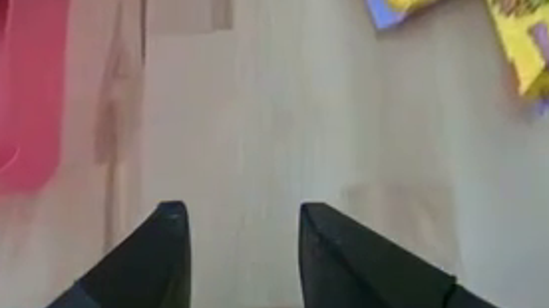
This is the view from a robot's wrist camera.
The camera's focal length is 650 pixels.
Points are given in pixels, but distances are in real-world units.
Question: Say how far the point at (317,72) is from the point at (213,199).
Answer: 7.3 centimetres

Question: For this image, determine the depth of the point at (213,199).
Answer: It's roughly 28.0 centimetres from the lens.

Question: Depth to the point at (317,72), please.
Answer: 29.2 centimetres.

